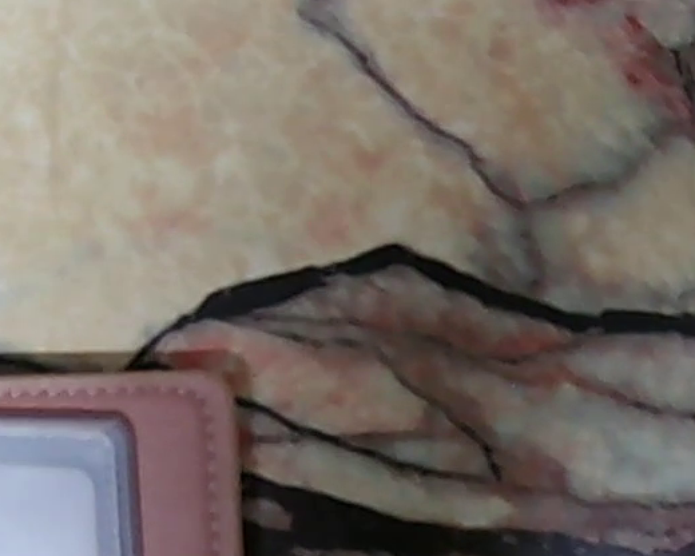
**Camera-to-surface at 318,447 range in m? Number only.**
0.129

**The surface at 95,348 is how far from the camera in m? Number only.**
0.130

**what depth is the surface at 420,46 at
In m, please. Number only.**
0.125

